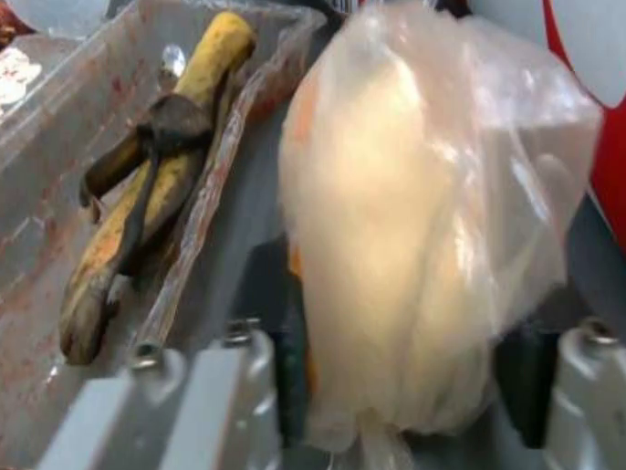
**Let me check the distance from point 272,217 to the banana-peel tray seen at 100,198. I need it in centimeters. Number only.**
5.7

**Let me check the distance from point 259,375 to point 167,189. I need it in centimeters. Number only.**
7.6

**Let me check the distance from point 541,14 to point 225,4. I need it in centimeters. Number only.**
15.3

**Let me check the distance from point 621,55 to point 54,20. I need it in centimeters. Number only.**
30.0

**Which is more close to camera, point 54,20 or point 272,217?**
point 272,217

**depth from camera for point 541,14
I need it in centimeters. Number only.**
15.2

**In terms of distance to the camera, which is greater: point 225,4 or the banana-peel tray seen at 100,198?**
point 225,4

**Which one is closer up, point 621,55 or point 259,375?**
point 259,375

